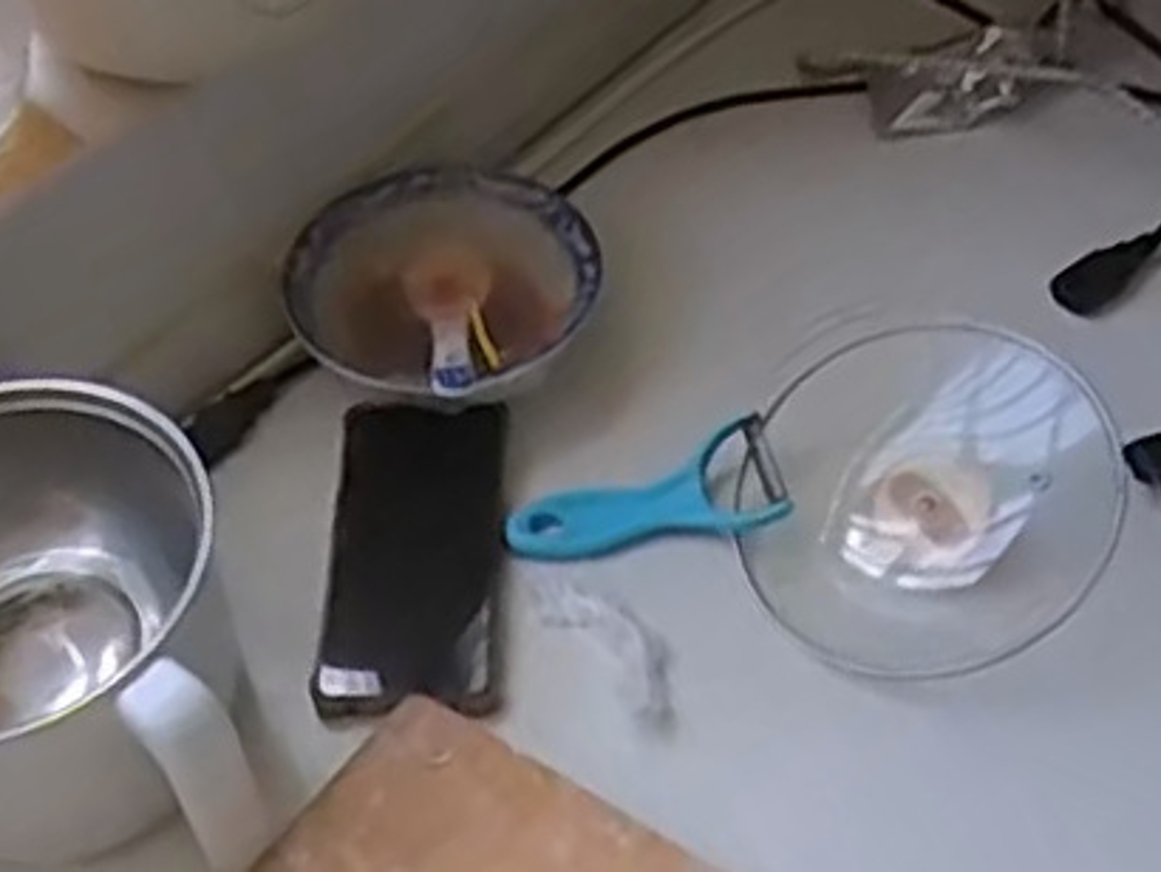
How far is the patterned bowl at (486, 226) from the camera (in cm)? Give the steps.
Edge pixels: (282, 286), (602, 286)
Physical size parallel to the image plane ≈ 15.8 cm
Apparent size = 602 - 282 = 320 px
Focal length ≈ 1600 px
Distance = focal length × physical size / apparent size = 1600 × 15.8 / 320 = 79.0 cm
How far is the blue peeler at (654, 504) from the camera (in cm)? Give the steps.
Edge pixels: (503, 538), (752, 438)
Physical size parallel to the image plane ≈ 12.0 cm
Apparent size = √((752 - 503)² + (538 - 438)²) = 268 px
Distance = focal length × physical size / apparent size = 1600 × 12.0 / 268 = 71.6 cm
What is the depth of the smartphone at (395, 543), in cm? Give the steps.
Edge pixels: (405, 403), (381, 714)
Physical size parallel to the image plane ≈ 14.0 cm
Apparent size = √((405 - 381)² + (714 - 403)²) = 312 px
Distance = focal length × physical size / apparent size = 1600 × 14.0 / 312 = 71.8 cm
